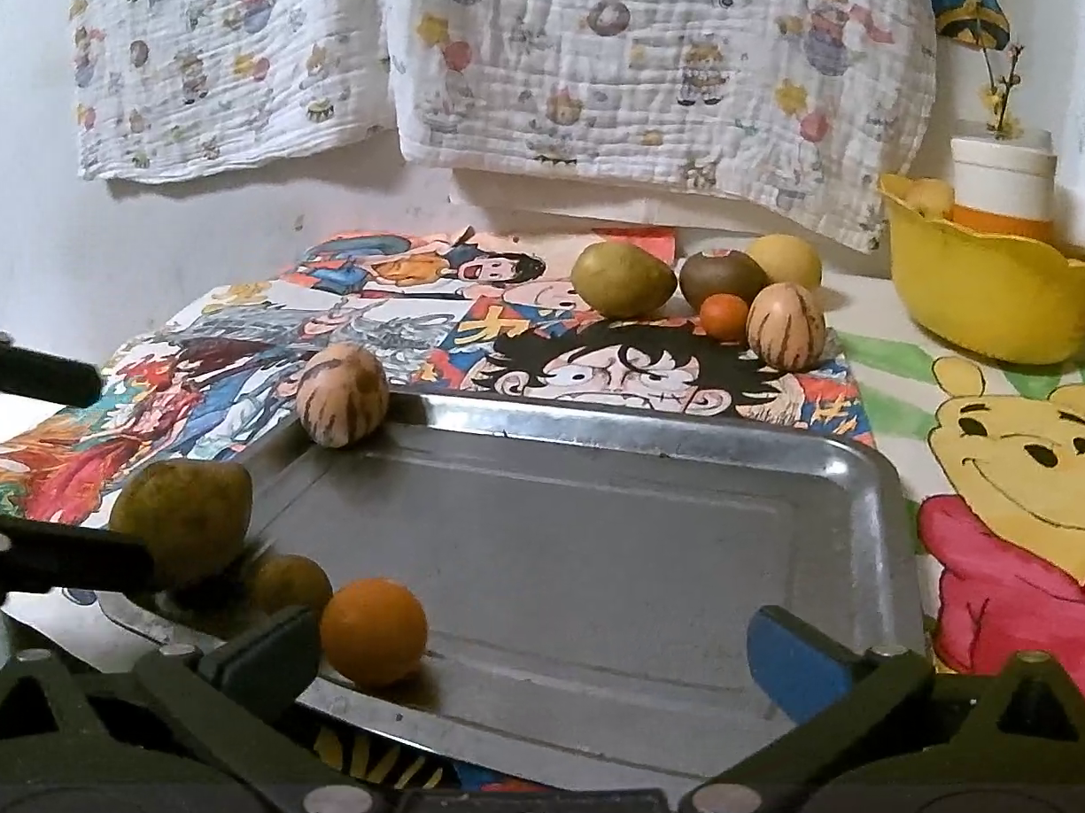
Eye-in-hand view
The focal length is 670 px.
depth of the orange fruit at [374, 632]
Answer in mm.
185 millimeters
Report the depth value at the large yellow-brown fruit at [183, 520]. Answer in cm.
21.9 centimeters
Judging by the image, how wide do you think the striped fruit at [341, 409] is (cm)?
5.0 centimeters
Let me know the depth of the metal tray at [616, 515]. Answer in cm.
27.4 centimeters
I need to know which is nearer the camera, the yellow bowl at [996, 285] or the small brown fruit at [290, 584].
the small brown fruit
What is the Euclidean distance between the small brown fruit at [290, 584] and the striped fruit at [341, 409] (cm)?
12.4 centimeters
